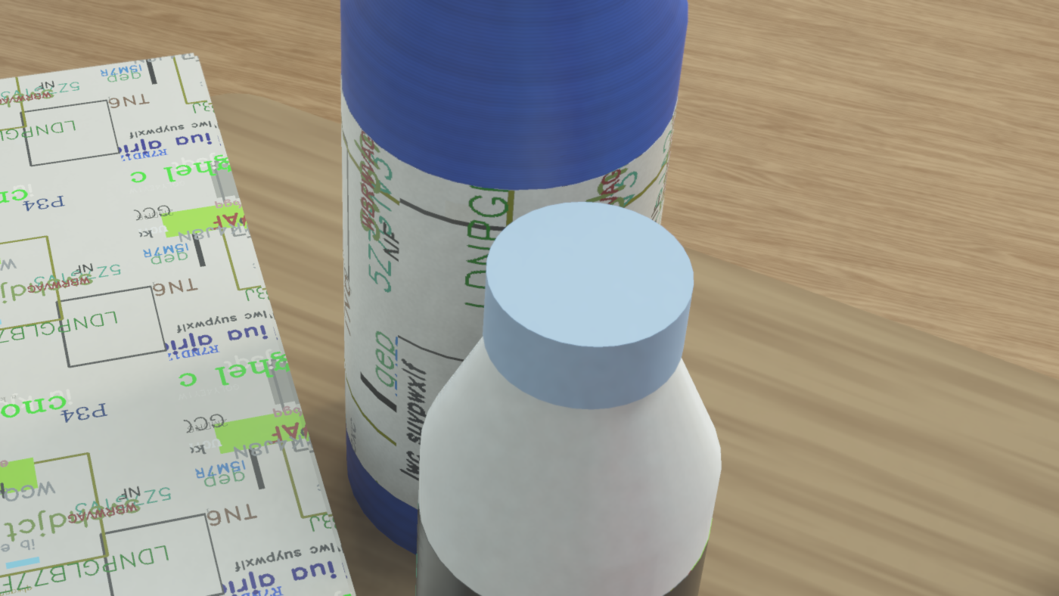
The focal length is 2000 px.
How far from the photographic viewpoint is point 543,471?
0.962ft

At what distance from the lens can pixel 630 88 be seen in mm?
328

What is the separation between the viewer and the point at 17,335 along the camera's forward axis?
410 millimetres

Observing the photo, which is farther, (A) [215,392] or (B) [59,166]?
(B) [59,166]

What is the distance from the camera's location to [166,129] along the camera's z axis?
0.458 metres

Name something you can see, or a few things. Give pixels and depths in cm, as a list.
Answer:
- bottle [572,421]: 29.0 cm

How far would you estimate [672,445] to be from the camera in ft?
0.979

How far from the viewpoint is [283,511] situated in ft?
1.250

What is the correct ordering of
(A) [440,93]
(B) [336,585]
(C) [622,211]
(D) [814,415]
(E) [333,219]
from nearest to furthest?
(C) [622,211] < (A) [440,93] < (B) [336,585] < (D) [814,415] < (E) [333,219]

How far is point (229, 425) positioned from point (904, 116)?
168.8 centimetres

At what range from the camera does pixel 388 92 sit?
331 millimetres

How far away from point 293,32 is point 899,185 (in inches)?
25.02

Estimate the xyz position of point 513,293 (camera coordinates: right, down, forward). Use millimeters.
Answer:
(-2, -1, 284)

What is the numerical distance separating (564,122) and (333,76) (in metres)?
1.705

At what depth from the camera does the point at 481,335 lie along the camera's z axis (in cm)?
35.9

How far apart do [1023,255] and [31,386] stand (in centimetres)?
158.1

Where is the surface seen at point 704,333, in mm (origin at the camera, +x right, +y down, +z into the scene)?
(40, 8, 460)

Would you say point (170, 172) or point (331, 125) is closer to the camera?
point (170, 172)
